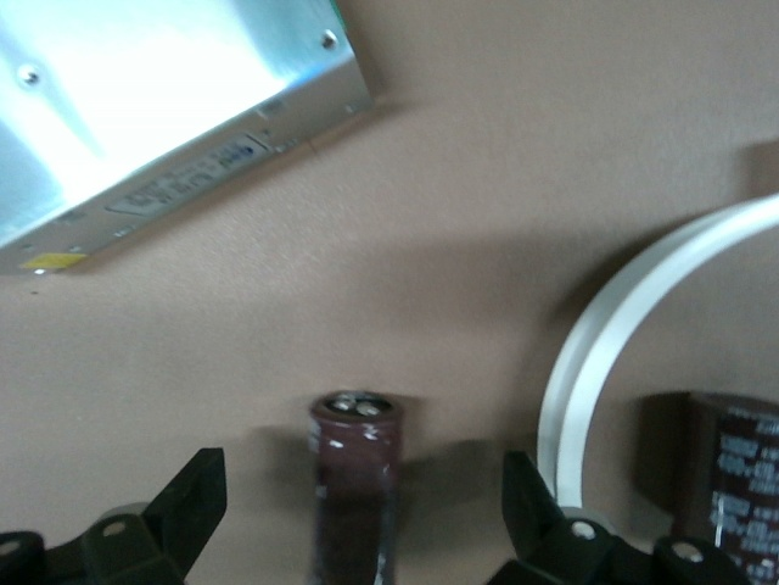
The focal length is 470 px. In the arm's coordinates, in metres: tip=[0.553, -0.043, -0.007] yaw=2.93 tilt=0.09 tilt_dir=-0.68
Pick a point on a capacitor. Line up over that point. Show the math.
Capacitor: pixel (354, 482)
Going straight down, the gripper lands at: (363, 476)
Offset right in the image: about 0.001 m
Offset up in the image: about 0.009 m
Image right, in the arm's axes = (cos(yaw), sin(yaw)) = (cos(2.93), sin(2.93)) = (-0.978, 0.210)
Image up, in the arm's axes = (-sin(yaw), cos(yaw)) = (-0.210, -0.978)
Move = offset right * image right + offset up * image up = 0.001 * (-0.978, 0.210) + 0.009 * (-0.210, -0.978) = (-0.003, -0.009) m
New position = tip + move = (0.553, -0.043) + (-0.003, -0.009) = (0.550, -0.052) m
Length of the move = sqrt((-0.003)^2 + (-0.009)^2) = 0.009 m
Lined up to begin with (within 0.02 m)? 0.009 < 0.02, so yes
